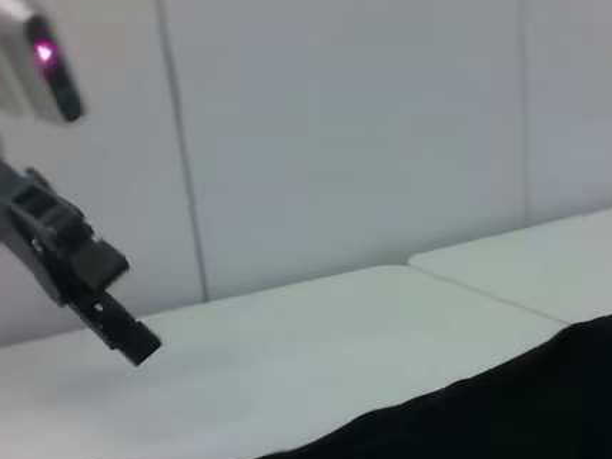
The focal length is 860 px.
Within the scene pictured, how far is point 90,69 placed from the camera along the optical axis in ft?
2.523

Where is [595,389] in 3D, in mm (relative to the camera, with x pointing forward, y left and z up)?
(547, -185, -102)

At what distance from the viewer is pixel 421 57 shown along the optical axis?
894 mm

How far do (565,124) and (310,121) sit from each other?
0.316 m

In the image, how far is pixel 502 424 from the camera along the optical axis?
511 mm

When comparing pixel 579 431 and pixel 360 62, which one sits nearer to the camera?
pixel 579 431

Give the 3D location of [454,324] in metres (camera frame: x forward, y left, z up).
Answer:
(0.705, -0.122, -0.078)

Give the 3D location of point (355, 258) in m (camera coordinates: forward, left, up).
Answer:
(0.913, -0.053, -0.031)

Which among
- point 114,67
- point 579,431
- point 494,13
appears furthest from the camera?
point 494,13

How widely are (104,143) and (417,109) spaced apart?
32.3 centimetres

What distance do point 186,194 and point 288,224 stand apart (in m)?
0.112

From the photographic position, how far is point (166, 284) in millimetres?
835

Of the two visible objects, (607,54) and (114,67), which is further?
(607,54)

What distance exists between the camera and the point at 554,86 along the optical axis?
96.8 centimetres

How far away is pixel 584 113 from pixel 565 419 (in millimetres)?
565

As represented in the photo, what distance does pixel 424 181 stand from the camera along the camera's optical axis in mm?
928

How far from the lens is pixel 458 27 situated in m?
0.904

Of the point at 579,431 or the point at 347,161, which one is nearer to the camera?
the point at 579,431

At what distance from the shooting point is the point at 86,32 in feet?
2.498

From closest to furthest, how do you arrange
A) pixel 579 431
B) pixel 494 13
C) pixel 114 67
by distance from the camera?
1. pixel 579 431
2. pixel 114 67
3. pixel 494 13

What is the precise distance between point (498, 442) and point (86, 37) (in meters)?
0.497

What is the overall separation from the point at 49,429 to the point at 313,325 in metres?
0.244

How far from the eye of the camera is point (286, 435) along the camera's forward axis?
0.535m
